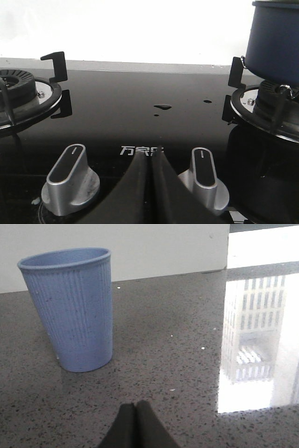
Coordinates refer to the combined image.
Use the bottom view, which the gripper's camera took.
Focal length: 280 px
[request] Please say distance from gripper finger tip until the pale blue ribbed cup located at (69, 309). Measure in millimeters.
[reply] 143
